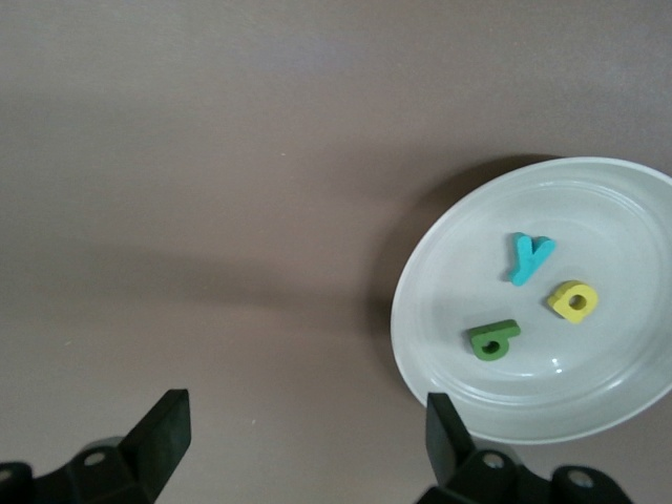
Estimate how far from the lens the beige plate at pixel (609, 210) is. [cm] 23.8
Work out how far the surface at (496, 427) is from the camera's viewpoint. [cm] 28.7
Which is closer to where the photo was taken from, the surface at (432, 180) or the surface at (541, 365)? surface at (432, 180)
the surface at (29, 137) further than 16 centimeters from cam Yes
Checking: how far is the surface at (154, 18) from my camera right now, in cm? 21.6
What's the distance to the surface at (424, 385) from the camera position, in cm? 27.4
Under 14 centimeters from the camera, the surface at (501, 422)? No
